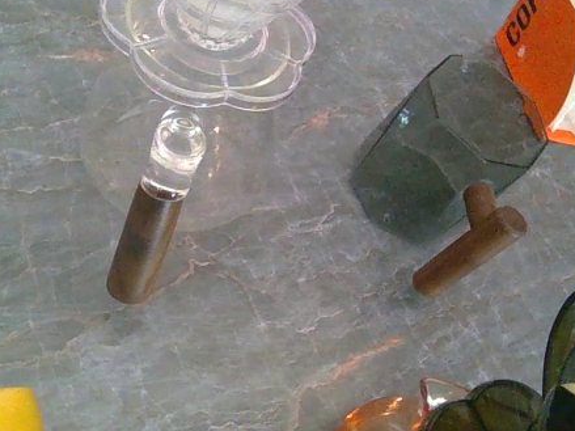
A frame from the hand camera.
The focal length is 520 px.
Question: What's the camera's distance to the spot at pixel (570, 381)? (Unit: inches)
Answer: 5.6 in.

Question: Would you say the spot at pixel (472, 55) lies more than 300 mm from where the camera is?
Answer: Yes.

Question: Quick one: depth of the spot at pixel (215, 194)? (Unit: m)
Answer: 0.326 m.

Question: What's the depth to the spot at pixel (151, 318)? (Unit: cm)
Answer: 27.6 cm.

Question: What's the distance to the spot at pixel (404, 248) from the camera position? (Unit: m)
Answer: 0.356 m.

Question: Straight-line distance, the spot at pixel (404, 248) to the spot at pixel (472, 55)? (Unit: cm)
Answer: 24.3 cm.

